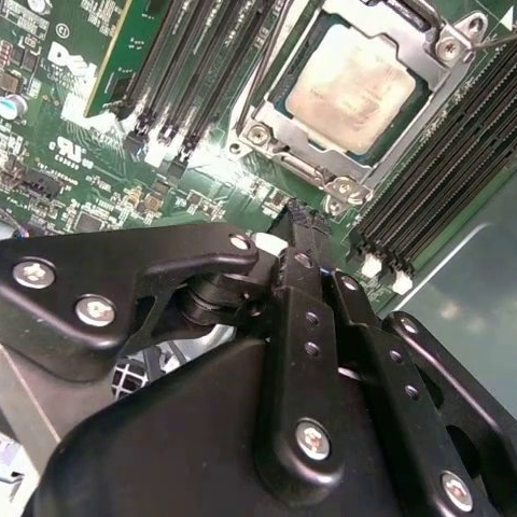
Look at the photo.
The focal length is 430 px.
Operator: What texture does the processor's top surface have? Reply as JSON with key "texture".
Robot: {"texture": "smudged metal"}
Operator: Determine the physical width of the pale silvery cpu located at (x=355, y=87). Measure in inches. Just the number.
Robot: 1.7
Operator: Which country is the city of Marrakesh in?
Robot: Marrakesh is in Morocco.
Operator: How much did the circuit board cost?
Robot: Can't tell from the photo.
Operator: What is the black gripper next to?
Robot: The black gripper is next to some memory slots on the circuit board.
